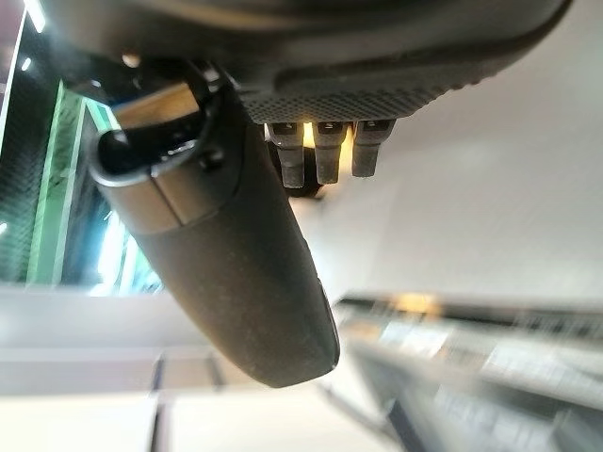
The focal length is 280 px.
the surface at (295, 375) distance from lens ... 9.0cm
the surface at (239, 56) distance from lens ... 4.8cm
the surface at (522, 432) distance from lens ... 24.6cm
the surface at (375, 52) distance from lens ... 5.0cm
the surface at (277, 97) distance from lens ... 6.5cm
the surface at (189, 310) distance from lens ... 7.1cm
